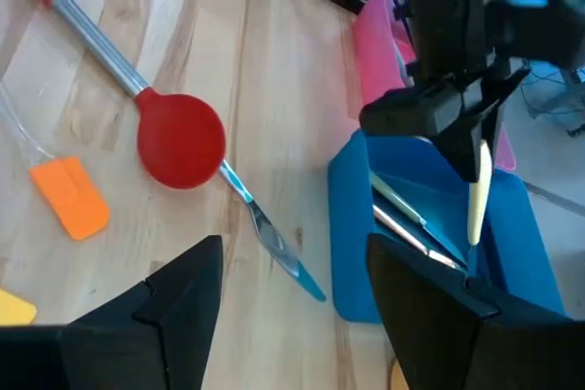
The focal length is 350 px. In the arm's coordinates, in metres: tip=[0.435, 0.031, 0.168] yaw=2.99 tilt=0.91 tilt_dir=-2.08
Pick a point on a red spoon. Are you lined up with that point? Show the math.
Red spoon: at (181, 142)
Spot straight below the gripper: (183, 321)
Gap right in the image ≈ -0.023 m
Gap up in the image ≈ 0.126 m
Image right, in the arm's axes = (cos(yaw), sin(yaw)) = (cos(2.99), sin(2.99)) = (-0.989, 0.151)
Image up, in the arm's axes = (-sin(yaw), cos(yaw)) = (-0.151, -0.989)
Move = gap right × image right + gap up × image up = -0.023 × (-0.989, 0.151) + 0.126 × (-0.151, -0.989) = (0.004, -0.128) m
Goal = tip + move = (0.435, 0.031) + (0.004, -0.128) = (0.439, -0.097) m
Length of the move = √(0.004² + (-0.128)²) = 0.128 m
Lined up (within 0.02 m)? 0.128 ≥ 0.02, so no
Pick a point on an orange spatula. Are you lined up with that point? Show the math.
Orange spatula: at (59, 174)
Spot straight below the gripper: (183, 321)
Gap right in the image ≈ -0.101 m
Gap up in the image ≈ 0.091 m
Image right, in the arm's axes = (cos(yaw), sin(yaw)) = (cos(2.99), sin(2.99)) = (-0.989, 0.151)
Image up, in the arm's axes = (-sin(yaw), cos(yaw)) = (-0.151, -0.989)
Move = gap right × image right + gap up × image up = -0.101 × (-0.989, 0.151) + 0.091 × (-0.151, -0.989) = (0.086, -0.105) m
Goal = tip + move = (0.435, 0.031) + (0.086, -0.105) = (0.521, -0.074) m
Length of the move = √(0.086² + (-0.105)²) = 0.136 m
Lined up (within 0.02 m)? 0.136 ≥ 0.02, so no
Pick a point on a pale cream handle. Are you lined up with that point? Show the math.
Pale cream handle: at (478, 187)
Spot straight below the gripper: (183, 321)
Gap right in the image ≈ 0.206 m
Gap up in the image ≈ 0.100 m
Image right, in the arm's axes = (cos(yaw), sin(yaw)) = (cos(2.99), sin(2.99)) = (-0.989, 0.151)
Image up, in the arm's axes = (-sin(yaw), cos(yaw)) = (-0.151, -0.989)
Move = gap right × image right + gap up × image up = 0.206 × (-0.989, 0.151) + 0.100 × (-0.151, -0.989) = (-0.219, -0.068) m
Goal = tip + move = (0.435, 0.031) + (-0.219, -0.068) = (0.216, -0.037) m
Length of the move = √((-0.219)² + (-0.068)²) = 0.229 m
Lined up (within 0.02 m)? 0.229 ≥ 0.02, so no
